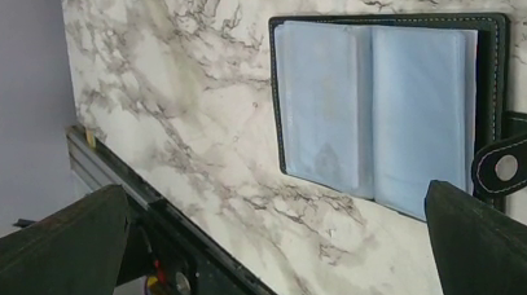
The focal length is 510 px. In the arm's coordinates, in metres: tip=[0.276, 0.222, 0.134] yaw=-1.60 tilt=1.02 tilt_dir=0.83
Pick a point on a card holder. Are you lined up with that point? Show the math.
Card holder: pixel (509, 158)
Going straight down, the gripper lands at: (479, 126)
Error right in the image ~ 0.024 m
Error up in the image ~ -0.003 m
Image right, in the arm's axes = (cos(yaw), sin(yaw)) = (cos(-1.60), sin(-1.60)) = (-0.029, -1.000)
Image up, in the arm's axes = (-sin(yaw), cos(yaw)) = (1.000, -0.029)
Move = error right * image right + error up * image up = 0.024 * (-0.029, -1.000) + (-0.003) * (1.000, -0.029) = (-0.004, -0.024) m
Goal = tip + move = (0.276, 0.222) + (-0.004, -0.024) = (0.272, 0.198) m
Length of the move = sqrt((-0.004)**2 + (-0.024)**2) = 0.024 m
Lined up (within 0.02 m)? 0.024 >= 0.02, so no
